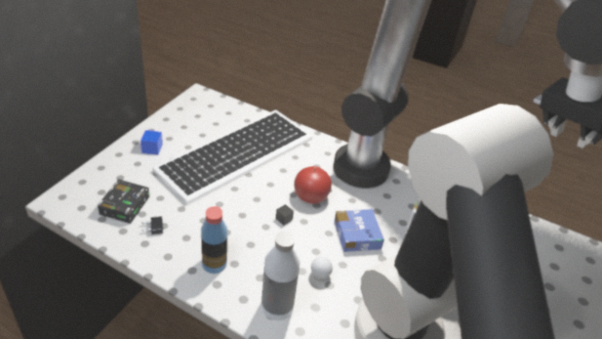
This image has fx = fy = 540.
Prompt: Which is the closer of the two, point (100, 198) or point (491, 175)?
[a] point (100, 198) [b] point (491, 175)
Response: b

Prompt: quick check: the block near (284, 214) or the bottle near (214, 240) closer to cam?
[a] the block [b] the bottle
Response: b

Prompt: camera to the keyboard near (230, 156) distance pls
[a] 1182 mm [b] 4212 mm [c] 2231 mm
Response: a

Prompt: Work out how far point (55, 320) is from the camera's viewpoint.
[a] 470 mm [b] 1590 mm [c] 2923 mm [d] 864 mm
Response: b

Prompt: What's the distance between the bottle near (214, 240) and the block near (284, 214)?
[a] 125 mm [b] 293 mm [c] 448 mm [d] 191 mm
Response: d

Prompt: what is distance between point (100, 198) and the keyboard near (230, 156)
[a] 290 mm [b] 38 mm [c] 147 mm [d] 75 mm
Response: a

Prompt: Estimate the extra distance from the camera to point (311, 172) compared with point (483, 282).
[a] 545 mm [b] 339 mm
Response: a

